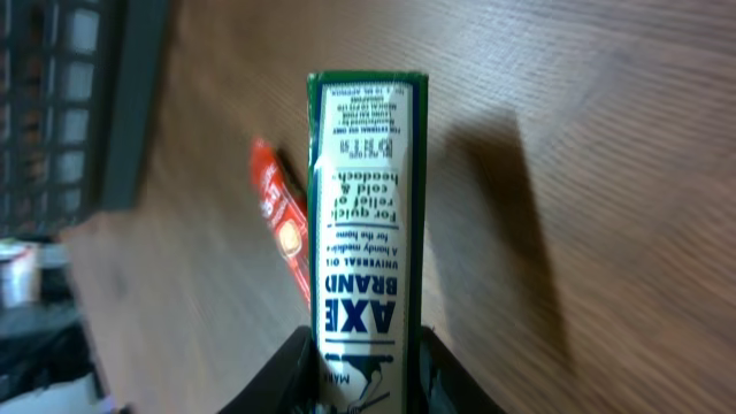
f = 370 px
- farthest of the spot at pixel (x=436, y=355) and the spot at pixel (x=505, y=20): spot at pixel (x=505, y=20)
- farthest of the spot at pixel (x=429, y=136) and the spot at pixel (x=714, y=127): spot at pixel (x=429, y=136)
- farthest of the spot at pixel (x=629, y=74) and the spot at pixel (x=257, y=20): spot at pixel (x=257, y=20)
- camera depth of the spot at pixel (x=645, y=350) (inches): 4
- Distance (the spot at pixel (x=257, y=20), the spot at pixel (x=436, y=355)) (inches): 8
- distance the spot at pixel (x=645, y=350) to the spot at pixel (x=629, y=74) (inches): 3
